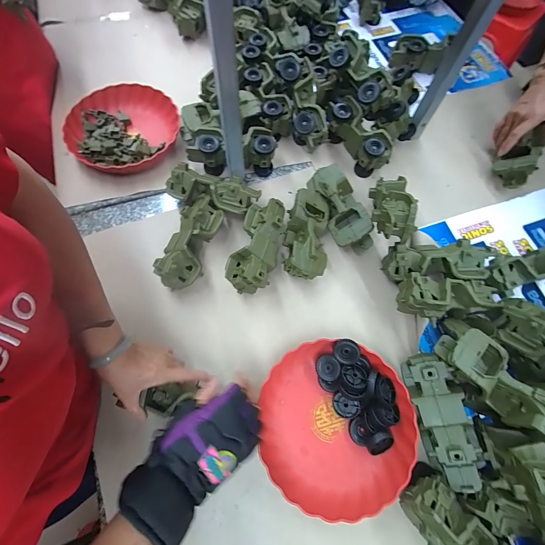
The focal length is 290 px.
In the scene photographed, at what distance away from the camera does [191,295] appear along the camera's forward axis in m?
0.579

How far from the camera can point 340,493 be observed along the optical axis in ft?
1.436

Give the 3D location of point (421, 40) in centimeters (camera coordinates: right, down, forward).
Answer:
(38.2, -59.4, 75.2)

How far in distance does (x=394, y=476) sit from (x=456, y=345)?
216mm

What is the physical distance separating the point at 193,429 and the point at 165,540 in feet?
0.321

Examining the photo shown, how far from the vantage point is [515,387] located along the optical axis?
0.413 m

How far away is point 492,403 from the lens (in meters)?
0.439

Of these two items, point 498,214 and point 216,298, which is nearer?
point 216,298

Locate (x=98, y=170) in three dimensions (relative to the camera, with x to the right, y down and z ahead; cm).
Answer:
(-39.2, -23.1, 66.5)

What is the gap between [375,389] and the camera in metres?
0.473

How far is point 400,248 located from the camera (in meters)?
0.543

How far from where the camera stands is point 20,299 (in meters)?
0.206

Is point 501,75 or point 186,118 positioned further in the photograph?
point 501,75

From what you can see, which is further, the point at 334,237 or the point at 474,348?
the point at 334,237

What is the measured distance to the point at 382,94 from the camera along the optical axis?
60.9 cm

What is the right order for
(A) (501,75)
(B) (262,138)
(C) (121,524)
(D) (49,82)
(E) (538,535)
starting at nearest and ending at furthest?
(C) (121,524) → (E) (538,535) → (B) (262,138) → (D) (49,82) → (A) (501,75)

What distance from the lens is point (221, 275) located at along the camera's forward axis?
0.587 metres

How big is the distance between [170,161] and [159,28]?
1.751ft

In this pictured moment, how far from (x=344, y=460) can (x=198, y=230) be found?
0.457 meters

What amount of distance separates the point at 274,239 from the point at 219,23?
1.067ft

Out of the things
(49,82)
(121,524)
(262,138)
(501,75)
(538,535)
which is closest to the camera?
(121,524)

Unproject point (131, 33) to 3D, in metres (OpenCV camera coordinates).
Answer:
(-0.413, -0.703, 0.863)

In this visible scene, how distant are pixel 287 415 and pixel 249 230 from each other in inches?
12.92
